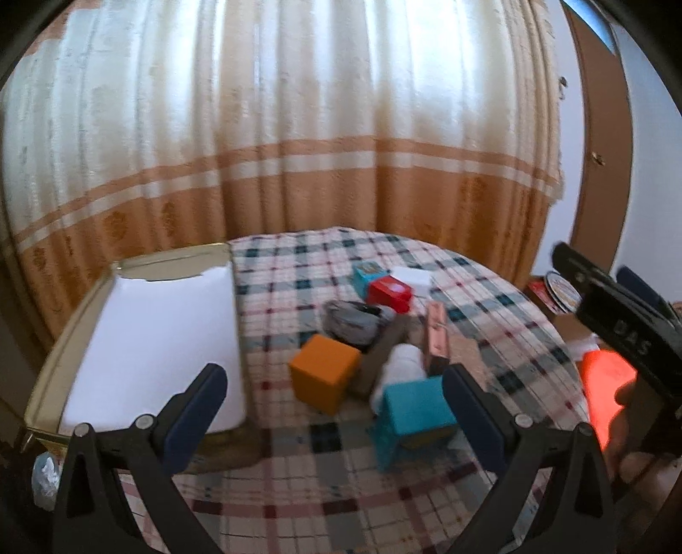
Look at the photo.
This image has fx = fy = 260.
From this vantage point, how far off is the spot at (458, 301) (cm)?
29.6cm
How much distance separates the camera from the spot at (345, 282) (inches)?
13.6in
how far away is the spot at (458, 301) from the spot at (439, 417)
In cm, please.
21.0cm
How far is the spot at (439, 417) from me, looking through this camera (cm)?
11.8cm
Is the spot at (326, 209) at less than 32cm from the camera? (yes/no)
No
